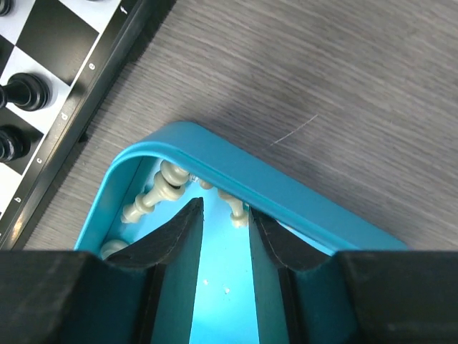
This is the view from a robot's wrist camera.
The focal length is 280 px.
Q1. Picture the gripper moving 4.6 in forward the way it points: would its fingertips end up short of the board seen at [75, 44]?
A1. No

Q2. If the robot picked up the blue tray seen at [225, 308], which horizontal direction would it need to carry it to reach the board seen at [75, 44]?
A2. left

Q3. Suppose the off-white chessman seen at [170, 179] doesn't move. Would the gripper need to move left to come in line with it?
A3. Yes

Q4. Looking at this image, is the white pawn seen at [239, 216] placed to the right or the left of the board seen at [75, 44]?
A4. right

Q5. When the blue tray seen at [225, 308] is moved over to the board seen at [75, 44], does it end up farther from the camera or closer to it?
A5. closer

